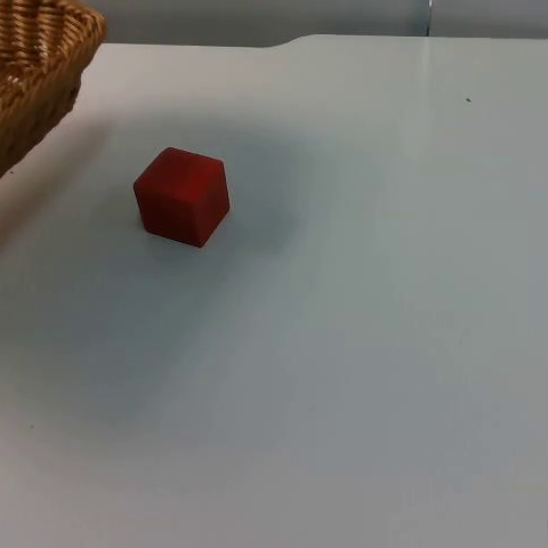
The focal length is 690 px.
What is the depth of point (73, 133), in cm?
62.2
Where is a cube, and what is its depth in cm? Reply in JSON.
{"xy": [180, 191], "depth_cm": 49.6}
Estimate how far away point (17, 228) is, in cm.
53.9
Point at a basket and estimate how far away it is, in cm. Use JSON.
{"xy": [39, 45], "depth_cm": 52.6}
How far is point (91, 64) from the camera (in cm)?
69.6
